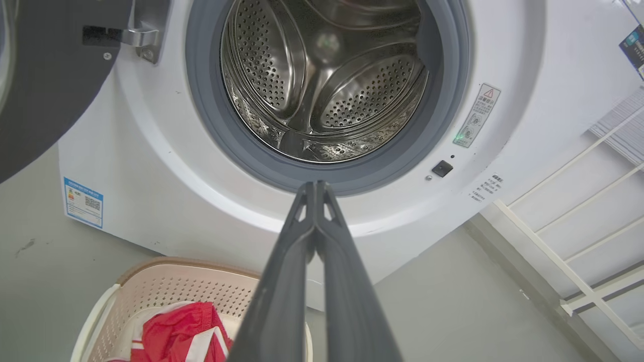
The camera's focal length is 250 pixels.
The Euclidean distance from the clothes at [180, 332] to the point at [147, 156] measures eleven inches.
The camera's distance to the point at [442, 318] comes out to thirty-three inches.
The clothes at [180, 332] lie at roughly sixteen inches from the camera.
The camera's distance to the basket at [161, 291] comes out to seventeen inches.
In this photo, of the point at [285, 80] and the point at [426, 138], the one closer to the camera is the point at [426, 138].
